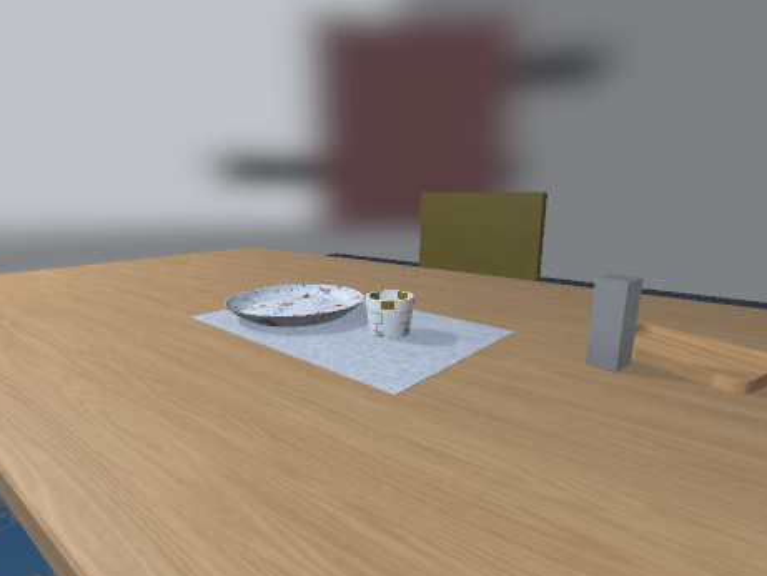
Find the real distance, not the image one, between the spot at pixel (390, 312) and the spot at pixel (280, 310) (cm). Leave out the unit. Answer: 19.1
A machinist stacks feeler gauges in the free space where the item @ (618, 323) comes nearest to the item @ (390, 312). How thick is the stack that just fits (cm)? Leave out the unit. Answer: 19.1
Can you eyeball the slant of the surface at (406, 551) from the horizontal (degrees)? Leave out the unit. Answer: 0
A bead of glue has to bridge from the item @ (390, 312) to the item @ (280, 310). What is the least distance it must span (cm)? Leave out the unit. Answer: 3.7
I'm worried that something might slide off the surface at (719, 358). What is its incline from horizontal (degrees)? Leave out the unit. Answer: 2
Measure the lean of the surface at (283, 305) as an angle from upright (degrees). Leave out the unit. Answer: 89
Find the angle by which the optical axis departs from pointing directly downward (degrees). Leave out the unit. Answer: 78
